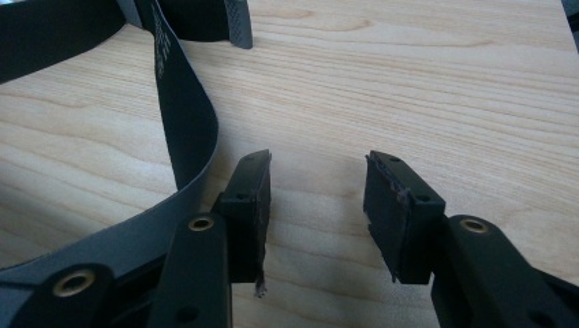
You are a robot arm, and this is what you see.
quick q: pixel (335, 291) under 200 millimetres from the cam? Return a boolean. True
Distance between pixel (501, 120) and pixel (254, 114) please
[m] Around 0.111 metres.
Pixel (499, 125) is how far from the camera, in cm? Pixel (499, 125) sits about 13.1 centimetres away.
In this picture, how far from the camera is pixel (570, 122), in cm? Around 13.2 centimetres.
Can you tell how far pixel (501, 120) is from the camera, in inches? Approximately 5.2 inches.
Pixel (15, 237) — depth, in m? 0.105 metres from the camera.
